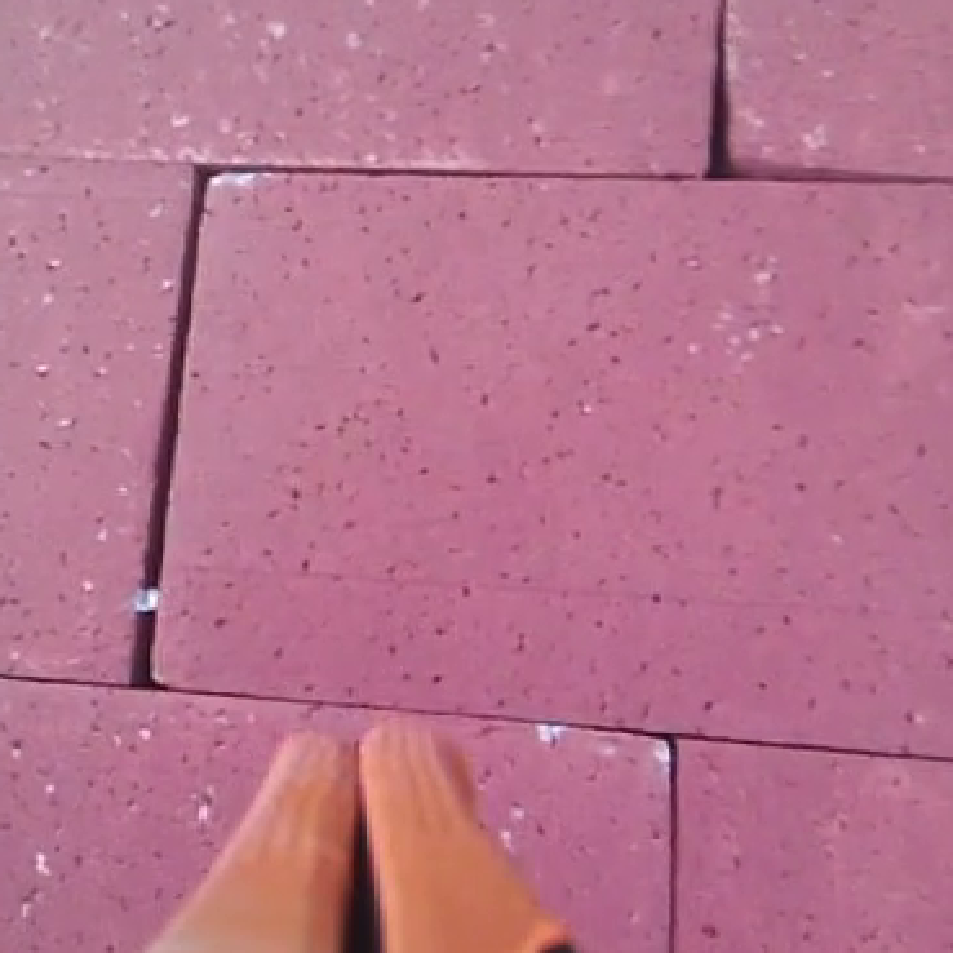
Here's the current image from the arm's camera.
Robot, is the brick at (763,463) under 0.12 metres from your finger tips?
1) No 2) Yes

1

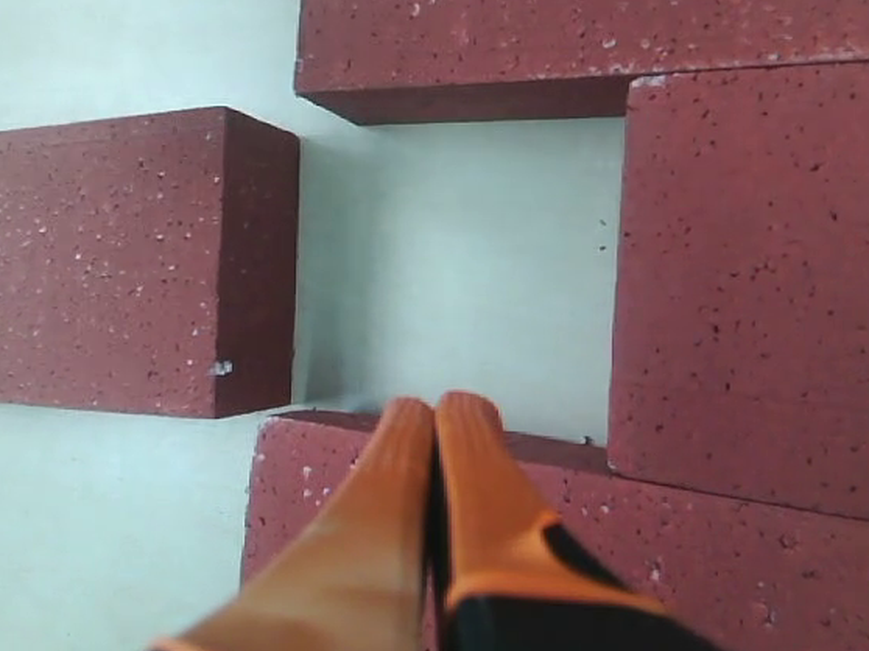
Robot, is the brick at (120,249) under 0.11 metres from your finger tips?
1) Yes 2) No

2

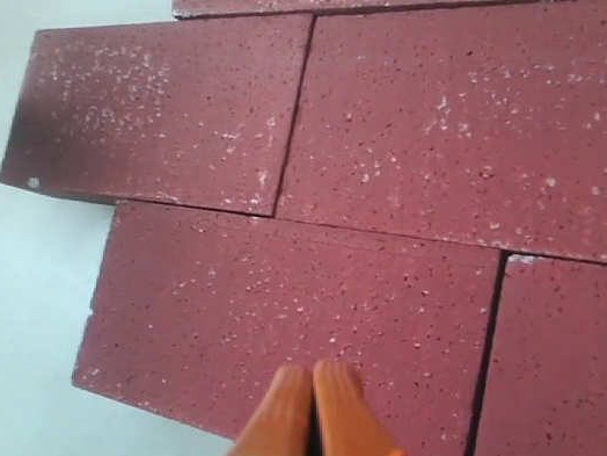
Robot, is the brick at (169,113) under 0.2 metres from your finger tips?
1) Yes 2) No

2

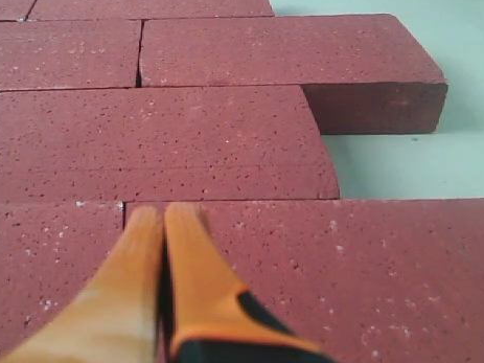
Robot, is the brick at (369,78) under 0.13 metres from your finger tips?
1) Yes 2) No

2

